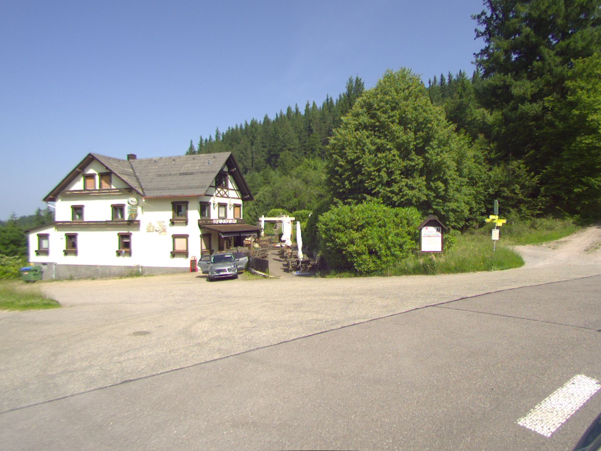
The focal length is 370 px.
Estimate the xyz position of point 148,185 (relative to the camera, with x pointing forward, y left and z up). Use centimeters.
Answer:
(3213, 1278, 324)

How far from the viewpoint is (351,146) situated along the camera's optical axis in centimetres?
2269

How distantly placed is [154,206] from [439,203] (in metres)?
22.4

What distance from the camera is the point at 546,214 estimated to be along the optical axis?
1126 inches

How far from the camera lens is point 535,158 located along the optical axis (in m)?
33.4

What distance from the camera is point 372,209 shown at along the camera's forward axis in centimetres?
1974

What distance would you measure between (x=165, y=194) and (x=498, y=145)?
33.0 metres

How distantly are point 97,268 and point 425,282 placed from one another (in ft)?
99.6

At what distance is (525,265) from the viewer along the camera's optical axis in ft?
53.6

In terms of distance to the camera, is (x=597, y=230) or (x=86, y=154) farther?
(x=86, y=154)

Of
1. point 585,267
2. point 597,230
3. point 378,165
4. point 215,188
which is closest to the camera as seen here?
point 585,267

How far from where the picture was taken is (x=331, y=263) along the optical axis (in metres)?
20.3

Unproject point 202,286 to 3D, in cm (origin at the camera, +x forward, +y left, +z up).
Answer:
(2111, 545, -327)

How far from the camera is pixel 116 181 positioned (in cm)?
3266

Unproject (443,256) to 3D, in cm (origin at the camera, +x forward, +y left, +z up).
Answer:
(1690, -660, -136)

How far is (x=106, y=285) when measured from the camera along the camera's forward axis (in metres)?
28.1

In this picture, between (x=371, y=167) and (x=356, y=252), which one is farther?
(x=371, y=167)

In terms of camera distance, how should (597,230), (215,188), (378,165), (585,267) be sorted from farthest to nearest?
(215,188) > (597,230) > (378,165) > (585,267)

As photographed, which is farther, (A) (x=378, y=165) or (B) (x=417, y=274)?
(A) (x=378, y=165)

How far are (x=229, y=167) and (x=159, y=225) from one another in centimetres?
789

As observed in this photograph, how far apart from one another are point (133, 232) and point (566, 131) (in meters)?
37.3

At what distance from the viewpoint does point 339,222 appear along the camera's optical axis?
19.0m

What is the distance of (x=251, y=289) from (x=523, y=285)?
1050 cm
